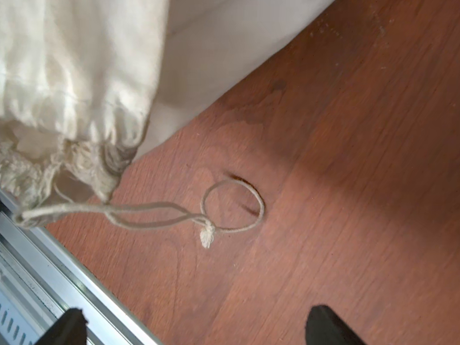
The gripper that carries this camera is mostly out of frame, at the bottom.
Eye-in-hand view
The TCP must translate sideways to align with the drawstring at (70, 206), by 4.1 centimeters to the left.
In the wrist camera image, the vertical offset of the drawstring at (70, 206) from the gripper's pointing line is 3.2 centimeters up.
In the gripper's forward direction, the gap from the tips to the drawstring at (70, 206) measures 1.5 centimeters.
